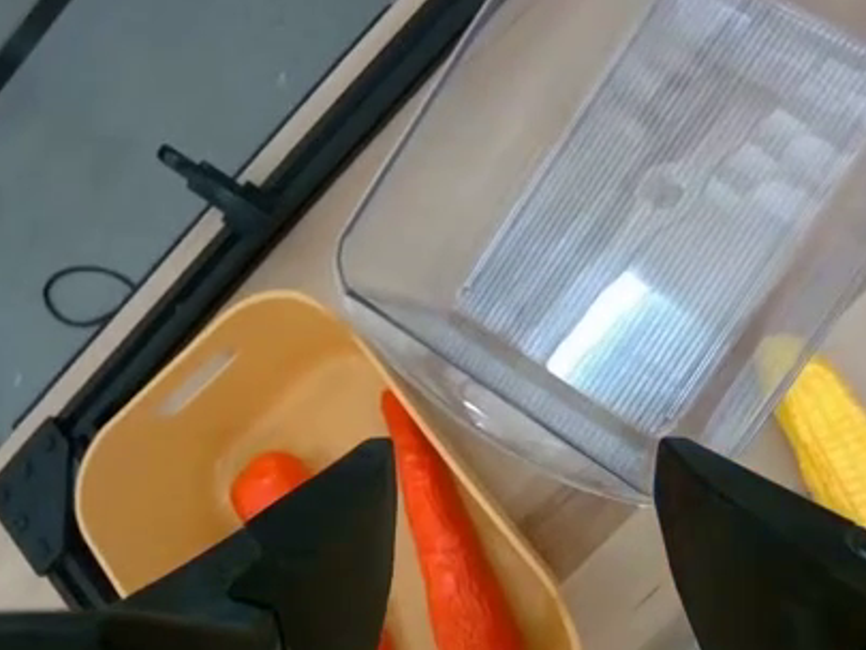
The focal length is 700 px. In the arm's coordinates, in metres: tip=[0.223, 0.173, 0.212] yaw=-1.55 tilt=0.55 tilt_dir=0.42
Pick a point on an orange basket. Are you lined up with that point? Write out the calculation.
Orange basket: at (178, 424)
Where the gripper would land: (583, 469)
Error right in the image ≈ -0.189 m
Error up in the image ≈ 0.020 m
Image right, in the arm's axes = (cos(yaw), sin(yaw)) = (cos(-1.55), sin(-1.55)) = (0.021, -1.000)
Image up, in the arm's axes = (-sin(yaw), cos(yaw)) = (1.000, 0.021)
Move = error right × image right + error up × image up = -0.189 × (0.021, -1.000) + 0.020 × (1.000, 0.021) = (0.016, 0.189) m
Goal = tip + move = (0.223, 0.173) + (0.016, 0.189) = (0.239, 0.362) m
Distance to move = √(0.016² + 0.189²) = 0.190 m
Lined up (within 0.02 m)? 0.190 ≥ 0.02, so no
